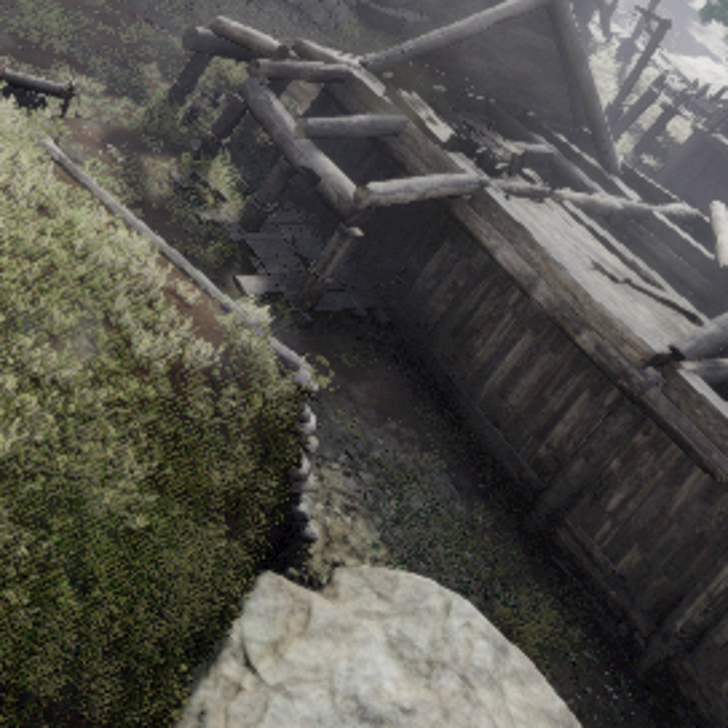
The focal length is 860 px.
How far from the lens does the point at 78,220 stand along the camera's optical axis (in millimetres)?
9022

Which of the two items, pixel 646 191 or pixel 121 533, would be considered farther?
pixel 646 191

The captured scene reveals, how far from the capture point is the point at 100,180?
14.4 m

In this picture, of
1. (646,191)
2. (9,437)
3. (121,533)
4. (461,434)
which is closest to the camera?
(9,437)

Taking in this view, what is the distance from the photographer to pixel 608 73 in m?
38.2

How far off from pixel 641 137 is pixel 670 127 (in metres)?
6.01

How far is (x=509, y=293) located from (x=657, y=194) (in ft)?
31.3

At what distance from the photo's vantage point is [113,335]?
8.40 meters

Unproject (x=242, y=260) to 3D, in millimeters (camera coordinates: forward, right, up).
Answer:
(15905, -2287, 2020)

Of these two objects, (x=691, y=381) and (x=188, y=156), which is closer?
(x=691, y=381)

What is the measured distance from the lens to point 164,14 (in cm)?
2133

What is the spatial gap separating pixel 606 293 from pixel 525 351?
1648mm

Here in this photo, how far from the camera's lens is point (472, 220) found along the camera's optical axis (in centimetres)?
1523

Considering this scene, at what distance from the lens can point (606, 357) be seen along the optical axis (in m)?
13.6

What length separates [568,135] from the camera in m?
24.0

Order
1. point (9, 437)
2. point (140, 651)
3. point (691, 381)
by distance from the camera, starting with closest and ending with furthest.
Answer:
point (9, 437), point (140, 651), point (691, 381)

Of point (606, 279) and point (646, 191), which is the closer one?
point (606, 279)

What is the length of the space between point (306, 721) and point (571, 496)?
6251 mm

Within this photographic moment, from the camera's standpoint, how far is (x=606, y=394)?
13.7 m

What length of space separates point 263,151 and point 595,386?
32.2 feet

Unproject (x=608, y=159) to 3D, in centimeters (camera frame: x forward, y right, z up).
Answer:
(2052, 598, 509)

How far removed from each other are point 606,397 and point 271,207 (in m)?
6.97

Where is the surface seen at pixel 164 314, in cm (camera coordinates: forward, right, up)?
(898, -209, 58)
